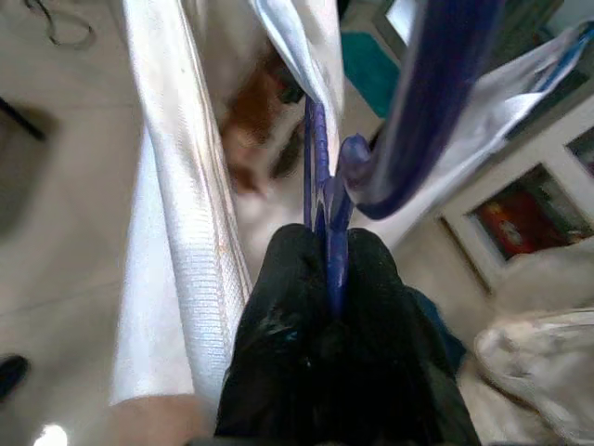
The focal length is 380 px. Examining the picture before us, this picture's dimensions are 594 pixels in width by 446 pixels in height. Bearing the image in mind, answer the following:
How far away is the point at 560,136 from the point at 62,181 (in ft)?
4.186

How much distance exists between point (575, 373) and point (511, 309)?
133mm

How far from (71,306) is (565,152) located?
124.6cm

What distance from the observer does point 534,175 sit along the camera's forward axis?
1060 millimetres

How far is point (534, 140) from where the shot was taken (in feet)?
3.279

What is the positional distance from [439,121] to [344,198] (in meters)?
0.023

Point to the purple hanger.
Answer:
[319, 177]

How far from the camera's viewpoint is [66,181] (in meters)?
0.948

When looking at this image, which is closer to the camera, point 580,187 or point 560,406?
point 560,406

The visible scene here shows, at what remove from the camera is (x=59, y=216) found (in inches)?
35.67

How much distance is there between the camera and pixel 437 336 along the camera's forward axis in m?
0.066

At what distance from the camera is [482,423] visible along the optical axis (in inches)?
19.55

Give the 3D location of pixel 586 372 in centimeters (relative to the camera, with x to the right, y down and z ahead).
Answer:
(37.7, 19.5, 48.0)

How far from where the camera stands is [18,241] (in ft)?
2.817

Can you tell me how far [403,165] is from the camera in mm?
66

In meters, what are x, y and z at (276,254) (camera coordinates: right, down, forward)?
(-0.004, 0.007, 0.075)

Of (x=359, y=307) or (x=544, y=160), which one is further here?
(x=544, y=160)

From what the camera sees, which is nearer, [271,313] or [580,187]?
[271,313]
